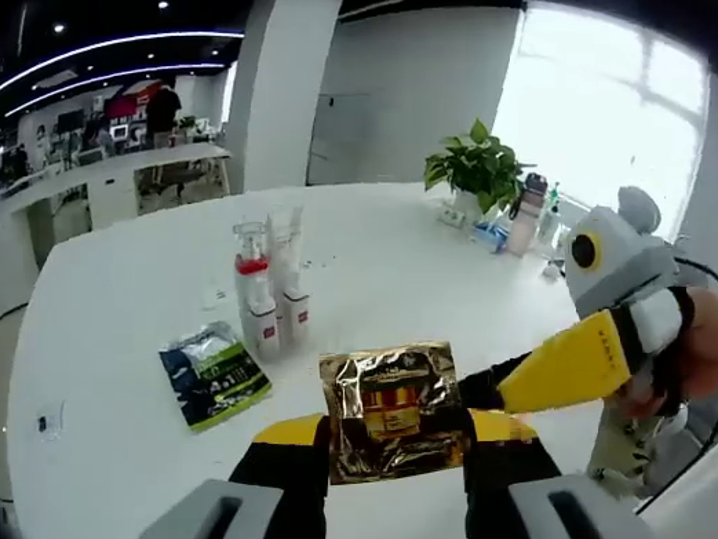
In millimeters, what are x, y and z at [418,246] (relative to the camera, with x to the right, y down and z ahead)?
(156, -62, 760)

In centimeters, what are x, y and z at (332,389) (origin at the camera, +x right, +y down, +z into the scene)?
(-1.2, 5.0, 11.6)

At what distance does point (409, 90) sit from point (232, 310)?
2.78 m

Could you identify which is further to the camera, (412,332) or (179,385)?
(412,332)

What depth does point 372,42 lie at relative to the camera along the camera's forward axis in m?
2.55

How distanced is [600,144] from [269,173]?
284.0 cm

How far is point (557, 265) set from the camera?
79.1 cm

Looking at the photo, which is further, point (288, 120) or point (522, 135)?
point (288, 120)

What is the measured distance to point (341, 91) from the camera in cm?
301.8

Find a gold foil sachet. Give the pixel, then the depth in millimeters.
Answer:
(393, 411), 107 millimeters

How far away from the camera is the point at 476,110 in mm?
2064

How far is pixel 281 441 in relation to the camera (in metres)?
0.08

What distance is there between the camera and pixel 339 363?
0.12 meters

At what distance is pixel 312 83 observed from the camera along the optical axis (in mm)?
2345

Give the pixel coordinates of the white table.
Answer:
[116,306]

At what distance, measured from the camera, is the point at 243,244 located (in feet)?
1.03

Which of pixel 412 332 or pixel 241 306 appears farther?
pixel 412 332

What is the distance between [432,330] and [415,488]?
0.879 feet

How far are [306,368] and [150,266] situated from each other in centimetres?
43.2
